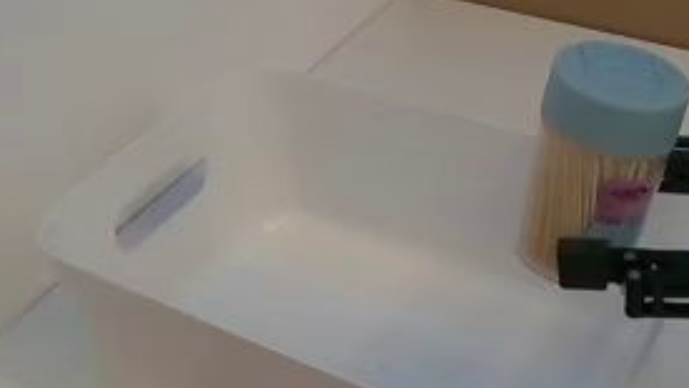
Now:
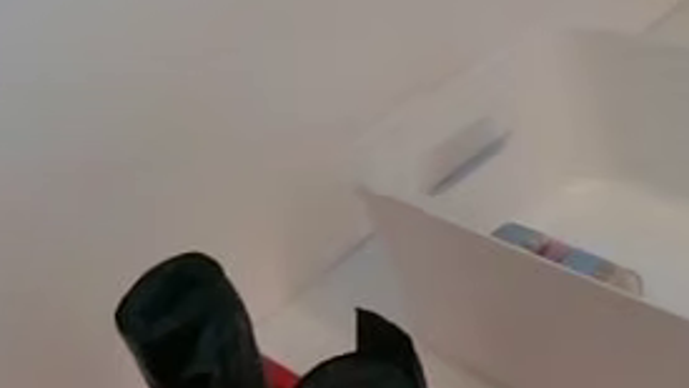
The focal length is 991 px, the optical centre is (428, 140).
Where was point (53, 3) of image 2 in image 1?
out of view
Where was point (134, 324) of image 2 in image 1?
out of view
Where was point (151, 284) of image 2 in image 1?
out of view
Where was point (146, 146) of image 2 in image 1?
out of view
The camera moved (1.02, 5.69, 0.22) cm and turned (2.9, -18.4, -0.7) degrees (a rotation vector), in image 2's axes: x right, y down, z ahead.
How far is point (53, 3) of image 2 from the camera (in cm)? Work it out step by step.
In image 1: out of view, so can't triangulate
Estimated depth ≈ 46.4 cm
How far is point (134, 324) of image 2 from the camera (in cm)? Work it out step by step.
In image 1: out of view, so can't triangulate
Estimated depth ≈ 35.9 cm
